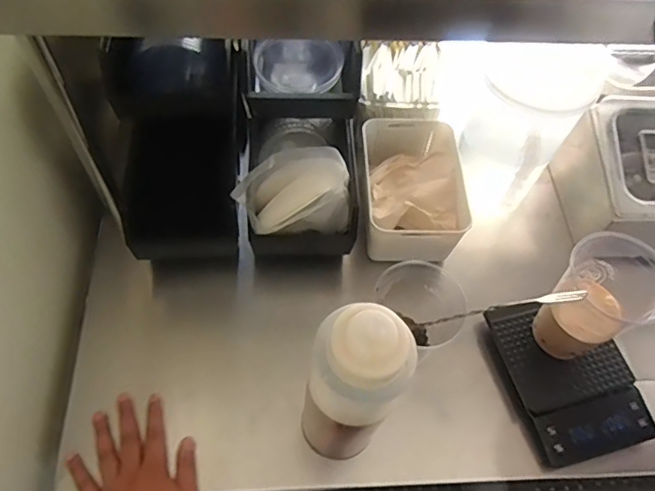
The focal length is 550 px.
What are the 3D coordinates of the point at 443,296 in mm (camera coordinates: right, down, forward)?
(125, 54, 595)

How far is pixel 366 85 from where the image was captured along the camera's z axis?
71.4cm

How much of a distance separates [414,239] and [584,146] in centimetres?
27.5

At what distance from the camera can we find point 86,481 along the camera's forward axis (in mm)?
554

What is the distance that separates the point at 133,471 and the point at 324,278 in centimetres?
32.0

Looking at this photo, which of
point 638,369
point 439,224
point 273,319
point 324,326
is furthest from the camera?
point 638,369

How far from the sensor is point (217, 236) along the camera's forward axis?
653 mm

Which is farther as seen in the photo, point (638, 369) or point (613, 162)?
point (638, 369)

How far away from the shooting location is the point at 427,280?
1.959ft

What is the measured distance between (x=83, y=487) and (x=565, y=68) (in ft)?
2.229

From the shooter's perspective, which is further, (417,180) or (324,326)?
(417,180)

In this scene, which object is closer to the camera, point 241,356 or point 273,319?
point 273,319

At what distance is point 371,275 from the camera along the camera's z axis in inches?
28.36

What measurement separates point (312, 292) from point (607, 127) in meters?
0.430

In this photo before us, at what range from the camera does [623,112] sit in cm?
69.4

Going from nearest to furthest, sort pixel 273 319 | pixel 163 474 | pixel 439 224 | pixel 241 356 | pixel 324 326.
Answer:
pixel 324 326
pixel 163 474
pixel 439 224
pixel 273 319
pixel 241 356

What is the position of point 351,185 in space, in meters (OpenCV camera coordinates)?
(0.029, -0.071, 0.643)

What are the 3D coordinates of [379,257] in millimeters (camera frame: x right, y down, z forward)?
(66, 15, 694)

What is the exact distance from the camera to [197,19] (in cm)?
59.7

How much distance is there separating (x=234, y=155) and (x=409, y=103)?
0.784 feet

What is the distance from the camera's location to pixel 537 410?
0.602 metres

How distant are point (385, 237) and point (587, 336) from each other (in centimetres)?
23.5

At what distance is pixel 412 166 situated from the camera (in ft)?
2.358
